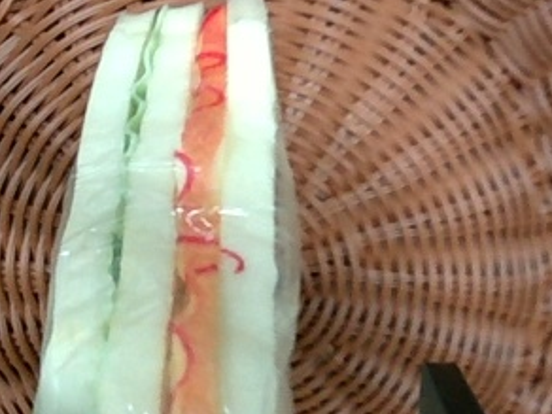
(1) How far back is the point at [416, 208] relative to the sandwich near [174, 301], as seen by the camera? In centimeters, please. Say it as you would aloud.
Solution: nine centimetres
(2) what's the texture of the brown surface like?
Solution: it has a woven, wicker-like texture with strands spreading out from a center.
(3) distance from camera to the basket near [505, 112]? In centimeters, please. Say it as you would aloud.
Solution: twenty-three centimetres
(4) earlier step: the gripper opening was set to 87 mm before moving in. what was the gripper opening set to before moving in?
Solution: it was set to 87 mm.
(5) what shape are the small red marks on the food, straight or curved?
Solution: curved
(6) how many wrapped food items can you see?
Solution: just one
